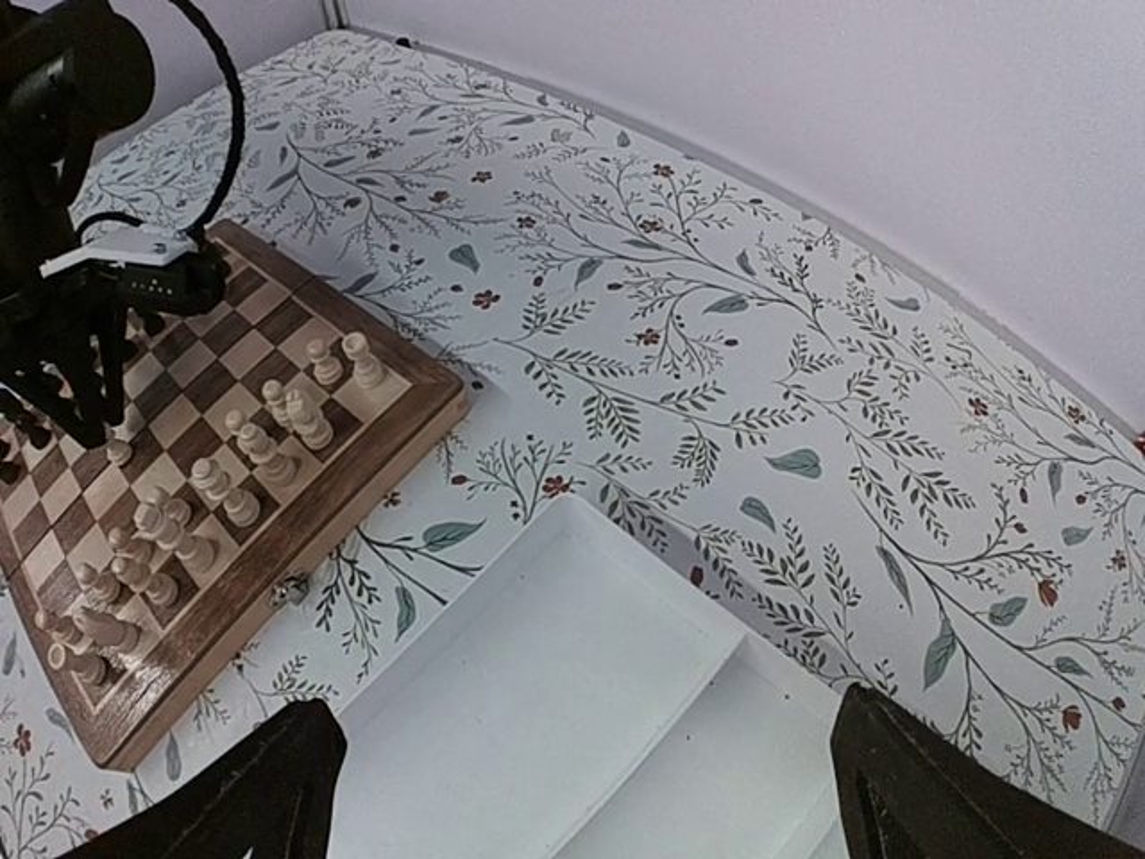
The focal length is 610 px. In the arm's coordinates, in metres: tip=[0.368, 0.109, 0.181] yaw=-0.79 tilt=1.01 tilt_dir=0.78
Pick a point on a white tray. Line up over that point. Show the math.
White tray: pixel (582, 711)
Spot straight below the gripper: (583, 761)
Offset right in the picture ≈ 0.000 m
Offset up in the picture ≈ 0.023 m
Picture right, in the arm's axes = (cos(yaw), sin(yaw)) = (cos(-0.79), sin(-0.79)) = (0.704, -0.710)
Picture up, in the arm's axes = (-sin(yaw), cos(yaw)) = (0.710, 0.704)
Move = offset right * picture right + offset up * picture up = 0.000 * (0.704, -0.710) + 0.023 * (0.710, 0.704) = (0.016, 0.016) m
Target = tip + move = (0.368, 0.109) + (0.016, 0.016) = (0.384, 0.125) m
Length of the move = sqrt(0.016^2 + 0.016^2) = 0.023 m
Lined up to begin with (within 0.02 m)? 0.023 >= 0.02, so no
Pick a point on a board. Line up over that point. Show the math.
Board: pixel (204, 367)
Spot straight below the gripper: (583, 761)
Offset right in the picture ≈ -0.231 m
Offset up in the picture ≈ 0.206 m
Picture right, in the arm's axes = (cos(yaw), sin(yaw)) = (cos(-0.79), sin(-0.79)) = (0.704, -0.710)
Picture up, in the arm's axes = (-sin(yaw), cos(yaw)) = (0.710, 0.704)
Move = offset right * picture right + offset up * picture up = -0.231 * (0.704, -0.710) + 0.206 * (0.710, 0.704) = (-0.016, 0.309) m
Target = tip + move = (0.368, 0.109) + (-0.016, 0.309) = (0.352, 0.418) m
Length of the move = sqrt((-0.016)^2 + 0.309^2) = 0.309 m
Lined up to begin with (within 0.02 m)? 0.309 >= 0.02, so no
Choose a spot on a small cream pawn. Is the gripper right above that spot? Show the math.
Small cream pawn: pixel (367, 367)
Spot straight below the gripper: (583, 761)
Offset right in the picture ≈ -0.112 m
Offset up in the picture ≈ 0.191 m
Picture right, in the arm's axes = (cos(yaw), sin(yaw)) = (cos(-0.79), sin(-0.79)) = (0.704, -0.710)
Picture up, in the arm's axes = (-sin(yaw), cos(yaw)) = (0.710, 0.704)
Move = offset right * picture right + offset up * picture up = -0.112 * (0.704, -0.710) + 0.191 * (0.710, 0.704) = (0.057, 0.214) m
Target = tip + move = (0.368, 0.109) + (0.057, 0.214) = (0.425, 0.323) m
Length of the move = sqrt(0.057^2 + 0.214^2) = 0.221 m
Lined up (within 0.02 m)? 0.221 >= 0.02, so no
